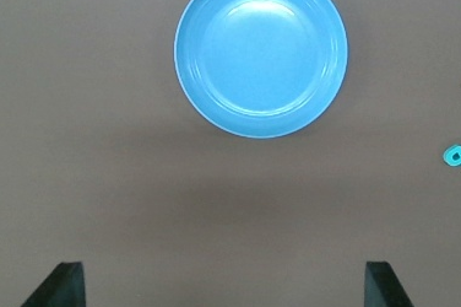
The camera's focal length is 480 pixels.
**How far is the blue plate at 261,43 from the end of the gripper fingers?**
I estimate 414 millimetres.

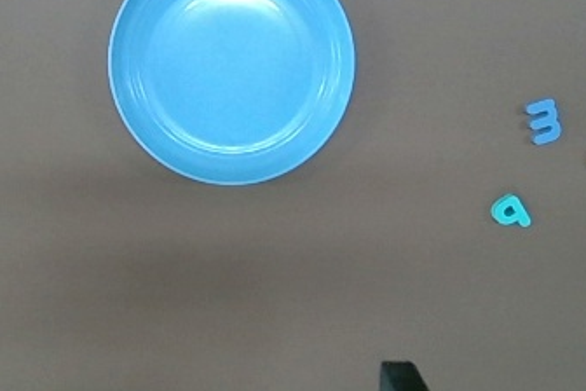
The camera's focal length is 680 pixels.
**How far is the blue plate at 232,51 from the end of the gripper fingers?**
I estimate 414 millimetres.

